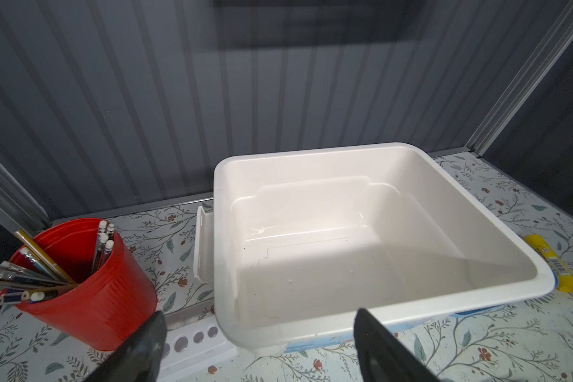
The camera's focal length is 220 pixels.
Q1. Q: lateral offset of the white bin located at (342, 229) from the end effector's fingertips. (in centimetres) Just the number. Positive means right.
A1. 17.5

Q2. if the hand moves 20 centimetres straight ahead, does it still fall short of the white bin located at (342, 229)
A2. yes

